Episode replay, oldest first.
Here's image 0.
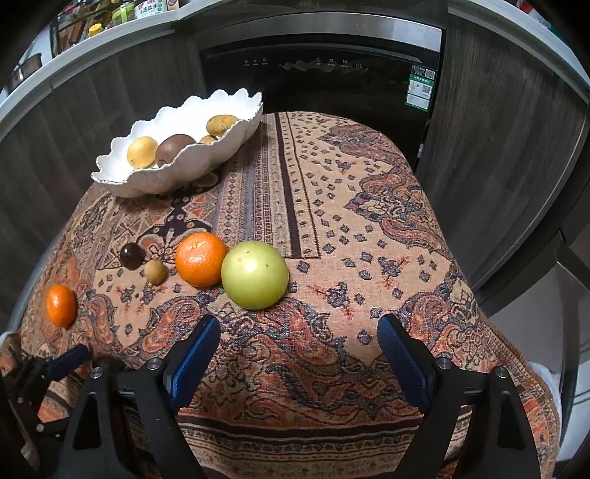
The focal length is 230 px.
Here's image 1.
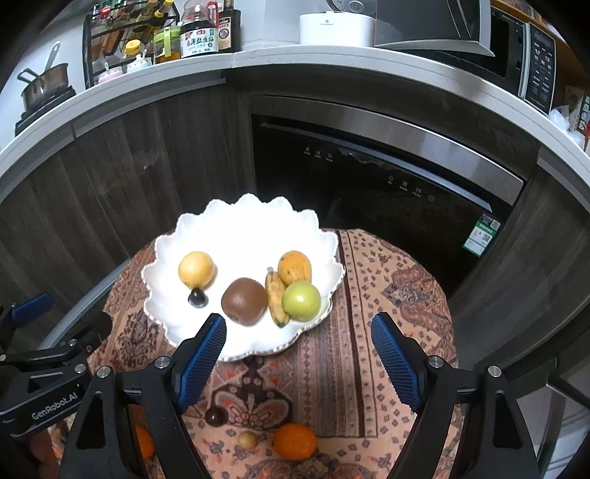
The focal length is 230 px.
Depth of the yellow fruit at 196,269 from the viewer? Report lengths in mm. Roughly 304 millimeters.
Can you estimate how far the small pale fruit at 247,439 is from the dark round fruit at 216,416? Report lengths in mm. Roughly 44 millimeters.
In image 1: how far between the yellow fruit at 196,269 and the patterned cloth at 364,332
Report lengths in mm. Roughly 254 millimeters.
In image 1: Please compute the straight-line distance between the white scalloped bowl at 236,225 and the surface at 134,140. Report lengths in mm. Roughly 284 millimeters.
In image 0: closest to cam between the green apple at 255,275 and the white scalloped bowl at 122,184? The green apple.
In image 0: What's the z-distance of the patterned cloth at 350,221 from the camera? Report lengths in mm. Roughly 213 millimeters.
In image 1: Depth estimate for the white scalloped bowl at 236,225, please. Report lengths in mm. Roughly 391 millimeters.
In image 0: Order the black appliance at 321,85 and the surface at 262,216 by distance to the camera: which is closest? The surface at 262,216.
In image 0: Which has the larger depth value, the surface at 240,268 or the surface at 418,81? The surface at 418,81.
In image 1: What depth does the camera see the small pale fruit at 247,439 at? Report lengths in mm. Roughly 182 millimeters.
